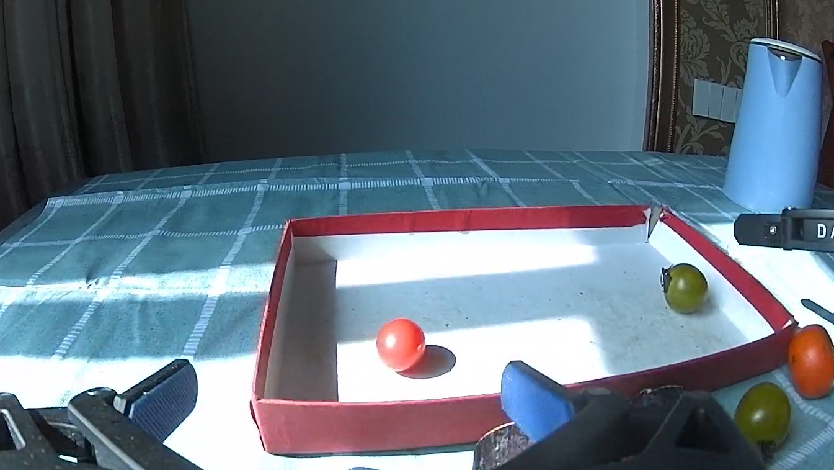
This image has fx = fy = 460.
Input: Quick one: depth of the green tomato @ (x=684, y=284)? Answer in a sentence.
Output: The green tomato @ (x=684, y=284) sits 9.9 inches from the camera.
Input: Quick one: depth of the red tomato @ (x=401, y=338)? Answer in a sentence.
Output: The red tomato @ (x=401, y=338) sits 9.1 inches from the camera.
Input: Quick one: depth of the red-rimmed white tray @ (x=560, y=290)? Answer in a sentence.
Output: The red-rimmed white tray @ (x=560, y=290) sits 11.8 inches from the camera.
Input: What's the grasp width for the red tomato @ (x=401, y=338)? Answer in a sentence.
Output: The red tomato @ (x=401, y=338) is approximately 1.0 inches in width.
